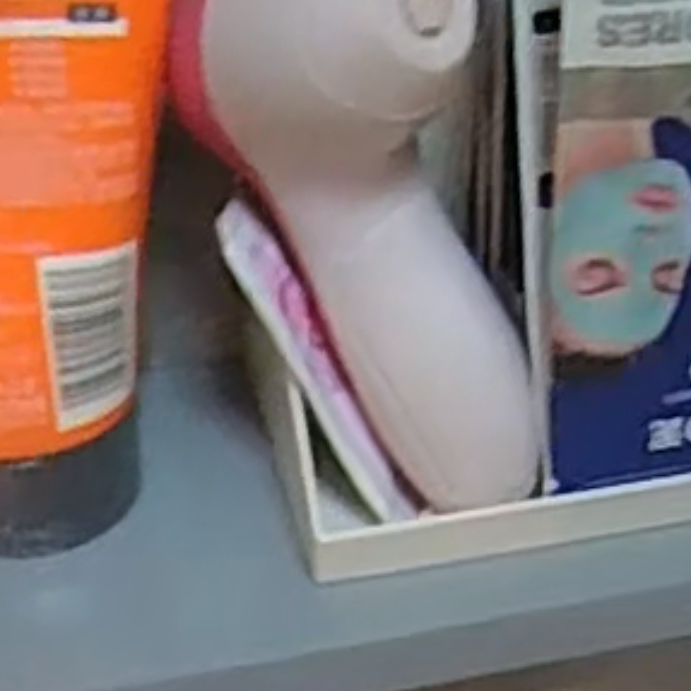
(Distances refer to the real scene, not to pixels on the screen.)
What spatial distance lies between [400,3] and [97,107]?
2.36 inches

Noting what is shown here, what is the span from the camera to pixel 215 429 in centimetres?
36.3

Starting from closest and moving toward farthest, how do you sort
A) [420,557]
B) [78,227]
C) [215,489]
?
1. [78,227]
2. [420,557]
3. [215,489]

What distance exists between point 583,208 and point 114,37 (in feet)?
0.299

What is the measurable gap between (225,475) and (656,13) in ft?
0.493

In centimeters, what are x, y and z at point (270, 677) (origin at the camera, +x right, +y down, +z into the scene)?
(-1.5, 6.8, 30.3)

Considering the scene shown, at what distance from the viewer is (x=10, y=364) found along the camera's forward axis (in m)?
0.287

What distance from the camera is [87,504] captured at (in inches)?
13.04

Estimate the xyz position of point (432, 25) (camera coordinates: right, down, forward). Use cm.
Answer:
(1.5, -5.3, 25.3)

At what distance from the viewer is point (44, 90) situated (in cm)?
27.3

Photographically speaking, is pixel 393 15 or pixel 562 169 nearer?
pixel 393 15

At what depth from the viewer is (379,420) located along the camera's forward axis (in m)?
0.306

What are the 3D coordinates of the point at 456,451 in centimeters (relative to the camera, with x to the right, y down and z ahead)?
(2.3, 2.2, 30.8)

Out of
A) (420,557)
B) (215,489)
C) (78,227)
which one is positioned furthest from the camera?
(215,489)

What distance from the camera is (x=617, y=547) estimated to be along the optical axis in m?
0.317

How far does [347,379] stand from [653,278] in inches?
2.54

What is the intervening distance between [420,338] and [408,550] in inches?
1.76

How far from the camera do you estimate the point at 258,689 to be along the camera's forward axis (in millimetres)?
304

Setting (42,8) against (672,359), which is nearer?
(42,8)

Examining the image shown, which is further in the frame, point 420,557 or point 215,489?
point 215,489

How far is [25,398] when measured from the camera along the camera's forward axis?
0.953 ft

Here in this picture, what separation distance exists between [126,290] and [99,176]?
0.024m

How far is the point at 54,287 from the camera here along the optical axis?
0.284 m
